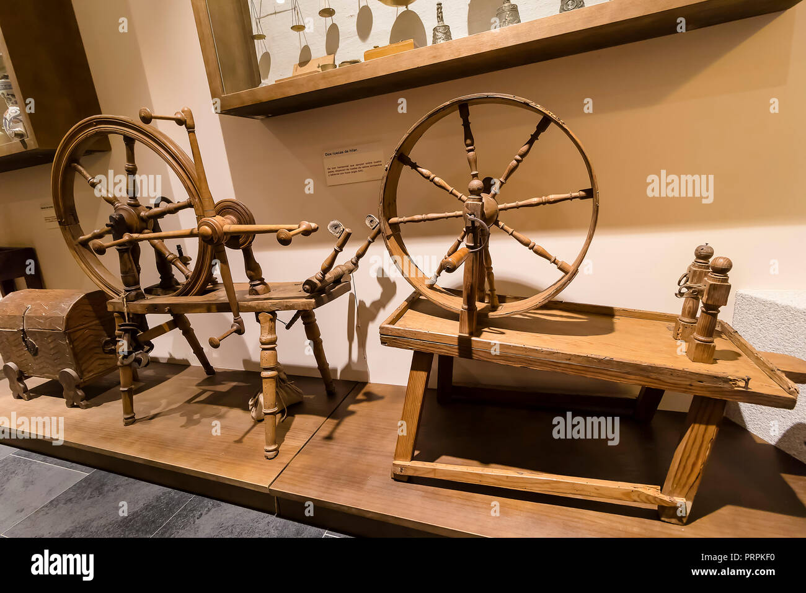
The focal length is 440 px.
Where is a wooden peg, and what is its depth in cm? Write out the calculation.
Pixel: (710, 311)
Opposite edges: (697, 361), (724, 257)
Apparent size = sqrt((724 - 697)^2 + (361 - 257)^2) = 107 px
Physical size ≈ 19.4 cm
Depth = focal length * physical size / apparent size = 440 * 19.4 / 107 = 79.8 cm
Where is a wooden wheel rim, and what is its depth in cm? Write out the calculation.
Pixel: (392, 207)
Opposite edges: (450, 101), (488, 316)
Apparent size = sqrt((488 - 450)^2 + (316 - 101)^2) = 218 px
Physical size ≈ 49.8 cm
Depth = focal length * physical size / apparent size = 440 * 49.8 / 218 = 100.5 cm
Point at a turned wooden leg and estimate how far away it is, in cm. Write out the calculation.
Pixel: (269, 381)
Opposite edges: (268, 312), (271, 458)
Apparent size = sqrt((271 - 268)^2 + (458 - 312)^2) = 146 px
Physical size ≈ 36.5 cm
Depth = focal length * physical size / apparent size = 440 * 36.5 / 146 = 110.0 cm
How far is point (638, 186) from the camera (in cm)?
104.8
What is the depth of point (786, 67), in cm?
91.1
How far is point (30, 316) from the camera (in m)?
1.419
